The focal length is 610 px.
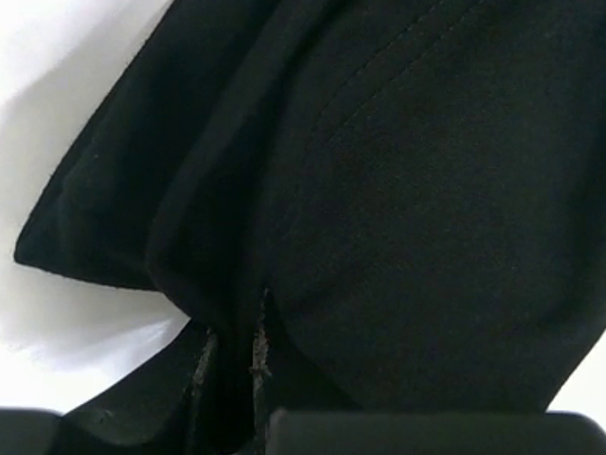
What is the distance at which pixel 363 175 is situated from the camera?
14.6 centimetres

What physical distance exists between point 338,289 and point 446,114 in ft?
0.166

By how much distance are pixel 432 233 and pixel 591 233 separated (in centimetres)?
5.8

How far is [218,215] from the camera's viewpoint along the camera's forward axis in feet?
0.429

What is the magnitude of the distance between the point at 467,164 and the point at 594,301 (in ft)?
0.244

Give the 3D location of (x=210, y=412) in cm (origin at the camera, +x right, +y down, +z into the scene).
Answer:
(-1.4, 2.7, 8.7)

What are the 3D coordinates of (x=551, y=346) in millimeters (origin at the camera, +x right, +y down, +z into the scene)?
(79, 38, 198)

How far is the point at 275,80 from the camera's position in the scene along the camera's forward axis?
0.410ft

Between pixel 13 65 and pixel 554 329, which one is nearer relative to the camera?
pixel 13 65

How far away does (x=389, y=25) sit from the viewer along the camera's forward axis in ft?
0.440

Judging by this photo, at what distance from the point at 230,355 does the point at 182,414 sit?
0.047 metres

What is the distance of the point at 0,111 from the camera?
0.114 metres

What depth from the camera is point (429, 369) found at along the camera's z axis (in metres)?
0.181

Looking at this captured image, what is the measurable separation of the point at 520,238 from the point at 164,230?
10.2cm

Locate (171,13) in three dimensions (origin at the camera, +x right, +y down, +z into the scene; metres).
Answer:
(-0.025, -0.041, 0.115)

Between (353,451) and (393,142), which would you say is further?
(393,142)

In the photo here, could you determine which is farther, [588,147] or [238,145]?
[588,147]

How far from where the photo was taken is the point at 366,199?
0.149m

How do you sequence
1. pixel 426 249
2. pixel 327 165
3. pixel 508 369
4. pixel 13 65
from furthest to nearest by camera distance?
pixel 508 369 > pixel 426 249 > pixel 327 165 > pixel 13 65

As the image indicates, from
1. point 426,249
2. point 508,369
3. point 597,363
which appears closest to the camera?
point 426,249

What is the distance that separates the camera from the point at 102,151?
116mm

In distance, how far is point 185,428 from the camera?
0.069 metres

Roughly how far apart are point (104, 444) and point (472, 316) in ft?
0.498
